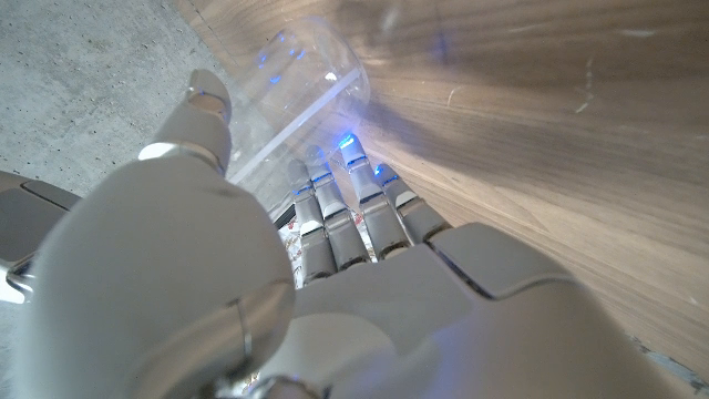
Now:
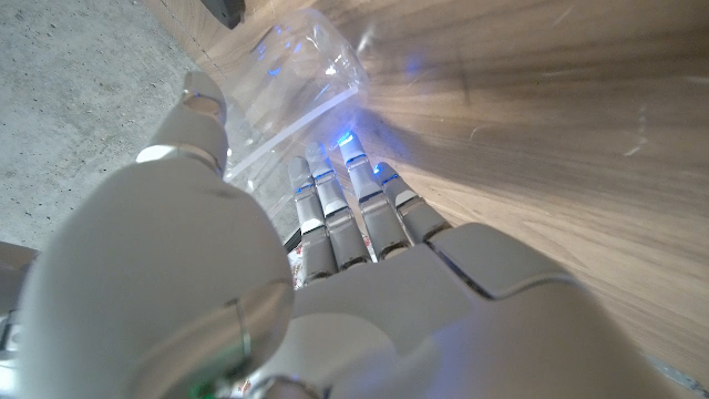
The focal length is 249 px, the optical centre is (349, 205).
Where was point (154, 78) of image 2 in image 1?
[146, 38]
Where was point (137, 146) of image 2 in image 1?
[129, 111]
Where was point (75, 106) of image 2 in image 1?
[63, 63]
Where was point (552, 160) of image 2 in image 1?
[517, 120]
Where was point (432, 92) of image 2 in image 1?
[414, 52]
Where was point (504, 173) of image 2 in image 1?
[478, 136]
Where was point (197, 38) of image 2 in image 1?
out of view
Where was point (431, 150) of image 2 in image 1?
[414, 115]
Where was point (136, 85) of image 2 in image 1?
[127, 45]
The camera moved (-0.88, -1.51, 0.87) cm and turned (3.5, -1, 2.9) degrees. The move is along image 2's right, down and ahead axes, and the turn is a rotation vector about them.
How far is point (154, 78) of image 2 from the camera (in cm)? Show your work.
In image 1: (146, 38)
Lens distortion: small, but non-square pixels can throw off triangulation
Depth: about 61.9 cm
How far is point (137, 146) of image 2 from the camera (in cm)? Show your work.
In image 1: (129, 111)
Lens distortion: small, but non-square pixels can throw off triangulation
Depth: about 64.9 cm
